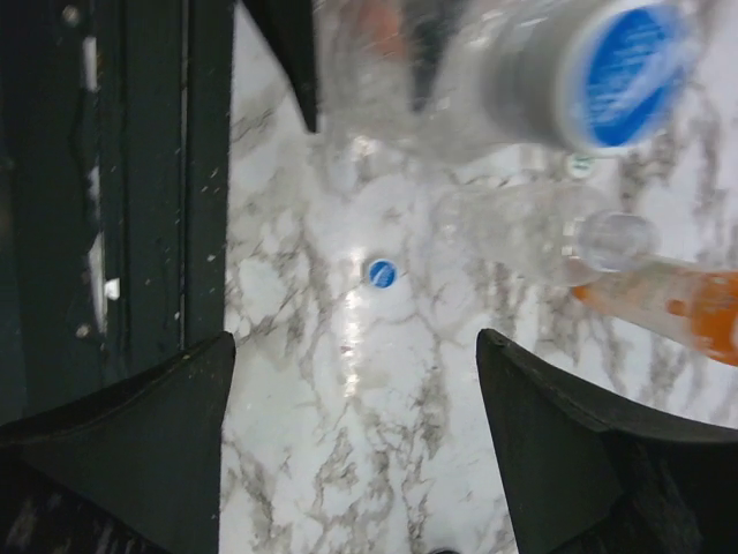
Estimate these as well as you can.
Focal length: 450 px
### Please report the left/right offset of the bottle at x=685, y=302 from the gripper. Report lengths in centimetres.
Probably 23 cm to the right.

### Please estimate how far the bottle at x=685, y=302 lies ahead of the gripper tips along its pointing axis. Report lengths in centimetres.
11 cm or so.

